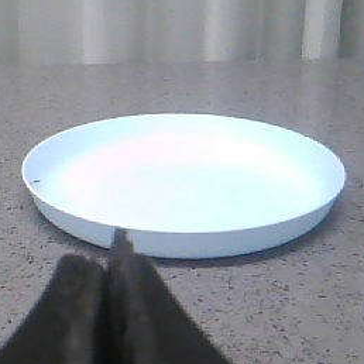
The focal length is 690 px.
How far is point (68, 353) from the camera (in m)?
0.084
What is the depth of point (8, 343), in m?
0.088
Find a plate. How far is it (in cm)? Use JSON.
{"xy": [185, 182], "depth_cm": 42.7}
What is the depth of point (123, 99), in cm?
61.3
